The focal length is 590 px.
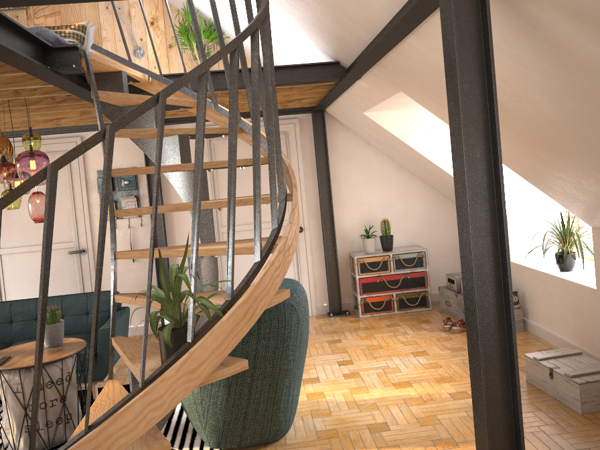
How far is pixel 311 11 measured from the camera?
377 cm

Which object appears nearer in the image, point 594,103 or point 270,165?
point 594,103

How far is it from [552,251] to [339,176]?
2433mm

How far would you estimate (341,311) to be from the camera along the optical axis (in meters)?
6.90

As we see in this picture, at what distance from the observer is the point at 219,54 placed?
2589 millimetres

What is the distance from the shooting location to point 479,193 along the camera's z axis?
216cm

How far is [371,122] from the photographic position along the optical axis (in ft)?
18.9

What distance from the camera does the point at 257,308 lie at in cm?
267

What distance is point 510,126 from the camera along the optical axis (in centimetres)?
346

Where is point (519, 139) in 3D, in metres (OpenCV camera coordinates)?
(1.34, -0.52, 3.58)

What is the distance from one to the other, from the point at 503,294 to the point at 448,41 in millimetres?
948

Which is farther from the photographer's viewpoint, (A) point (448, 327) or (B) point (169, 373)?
(A) point (448, 327)

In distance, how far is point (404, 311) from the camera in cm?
672

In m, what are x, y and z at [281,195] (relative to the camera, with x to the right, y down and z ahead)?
(-0.10, -0.16, 3.20)

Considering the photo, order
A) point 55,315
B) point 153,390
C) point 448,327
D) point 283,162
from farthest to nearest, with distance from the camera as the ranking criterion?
point 448,327
point 55,315
point 283,162
point 153,390

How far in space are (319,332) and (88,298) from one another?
2.33 meters

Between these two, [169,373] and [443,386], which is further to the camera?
[443,386]

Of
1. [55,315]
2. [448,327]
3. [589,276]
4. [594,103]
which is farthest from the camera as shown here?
[448,327]

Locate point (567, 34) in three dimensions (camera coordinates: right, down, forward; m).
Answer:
(1.00, -0.71, 2.18)

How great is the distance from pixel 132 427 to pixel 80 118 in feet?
13.6

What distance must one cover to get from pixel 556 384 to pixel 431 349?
143cm

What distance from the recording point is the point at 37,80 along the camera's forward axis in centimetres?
373

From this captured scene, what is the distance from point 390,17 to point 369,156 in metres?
3.88
